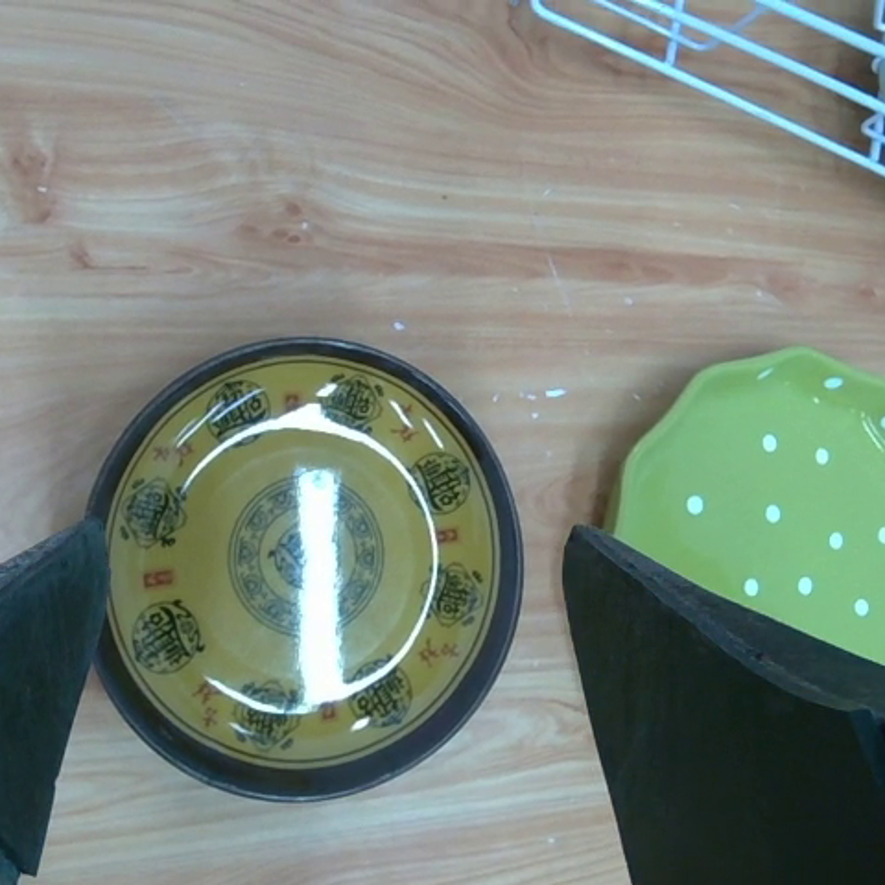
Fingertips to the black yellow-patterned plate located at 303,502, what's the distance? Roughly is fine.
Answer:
0.13 m
